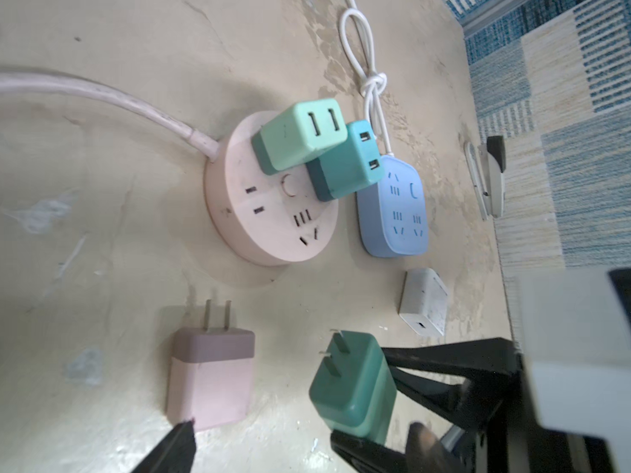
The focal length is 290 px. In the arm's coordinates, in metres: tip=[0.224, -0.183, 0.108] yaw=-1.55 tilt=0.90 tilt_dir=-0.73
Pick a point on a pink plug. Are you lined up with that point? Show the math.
Pink plug: at (211, 381)
Spot straight below the gripper: (205, 364)
Offset right in the picture ≈ 0.004 m
Offset up in the picture ≈ -0.008 m
Picture right, in the arm's axes = (cos(yaw), sin(yaw)) = (cos(-1.55), sin(-1.55)) = (0.021, -1.000)
Picture up, in the arm's axes = (-sin(yaw), cos(yaw)) = (1.000, 0.021)
Move = offset right × picture right + offset up × picture up = 0.004 × (0.021, -1.000) + (-0.008) × (1.000, 0.021) = (-0.008, -0.004) m
Goal = tip + move = (0.224, -0.183) + (-0.008, -0.004) = (0.216, -0.187) m
Distance to move = √((-0.008)² + (-0.004)²) = 0.009 m
Lined up (within 0.02 m)? 0.009 < 0.02, so yes
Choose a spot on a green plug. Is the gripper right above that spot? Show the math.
Green plug: at (351, 389)
Spot straight below the gripper: (205, 364)
Offset right in the picture ≈ 0.046 m
Offset up in the picture ≈ -0.008 m
Picture right, in the arm's axes = (cos(yaw), sin(yaw)) = (cos(-1.55), sin(-1.55)) = (0.021, -1.000)
Picture up, in the arm's axes = (-sin(yaw), cos(yaw)) = (1.000, 0.021)
Move = offset right × picture right + offset up × picture up = 0.046 × (0.021, -1.000) + (-0.008) × (1.000, 0.021) = (-0.007, -0.046) m
Goal = tip + move = (0.224, -0.183) + (-0.007, -0.046) = (0.217, -0.229) m
Distance to move = √((-0.007)² + (-0.046)²) = 0.047 m
Lined up (within 0.02 m)? 0.047 ≥ 0.02, so no
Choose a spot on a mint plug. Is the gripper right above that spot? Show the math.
Mint plug: at (298, 136)
Spot straight below the gripper: (205, 364)
Offset right in the picture ≈ 0.029 m
Offset up in the picture ≈ 0.112 m
Picture right, in the arm's axes = (cos(yaw), sin(yaw)) = (cos(-1.55), sin(-1.55)) = (0.021, -1.000)
Picture up, in the arm's axes = (-sin(yaw), cos(yaw)) = (1.000, 0.021)
Move = offset right × picture right + offset up × picture up = 0.029 × (0.021, -1.000) + 0.112 × (1.000, 0.021) = (0.113, -0.027) m
Goal = tip + move = (0.224, -0.183) + (0.113, -0.027) = (0.337, -0.210) m
Distance to move = √(0.113² + (-0.027)²) = 0.116 m
Lined up (within 0.02 m)? 0.116 ≥ 0.02, so no
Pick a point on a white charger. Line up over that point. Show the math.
White charger: at (423, 300)
Spot straight below the gripper: (205, 364)
Offset right in the picture ≈ 0.244 m
Offset up in the picture ≈ 0.024 m
Picture right, in the arm's axes = (cos(yaw), sin(yaw)) = (cos(-1.55), sin(-1.55)) = (0.021, -1.000)
Picture up, in the arm's axes = (-sin(yaw), cos(yaw)) = (1.000, 0.021)
Move = offset right × picture right + offset up × picture up = 0.244 × (0.021, -1.000) + 0.024 × (1.000, 0.021) = (0.029, -0.243) m
Goal = tip + move = (0.224, -0.183) + (0.029, -0.243) = (0.253, -0.426) m
Distance to move = √(0.029² + (-0.243)²) = 0.245 m
Lined up before the move (within 0.02 m)? 0.245 ≥ 0.02, so no
